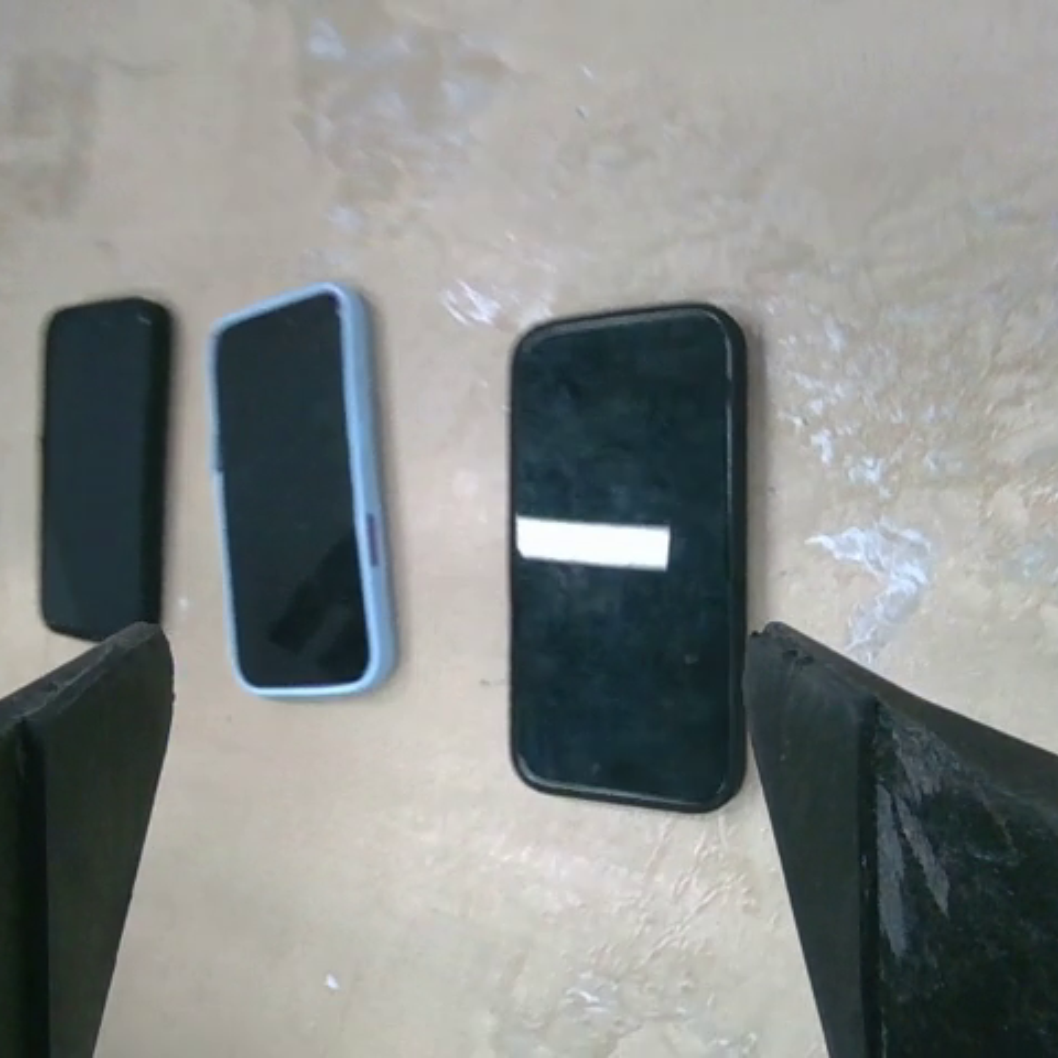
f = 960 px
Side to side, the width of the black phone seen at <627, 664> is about 7 cm.
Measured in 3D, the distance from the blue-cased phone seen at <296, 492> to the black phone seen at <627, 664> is 14 cm.
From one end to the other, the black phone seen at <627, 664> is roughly 15 cm.
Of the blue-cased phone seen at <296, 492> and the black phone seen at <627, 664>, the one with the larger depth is the blue-cased phone.
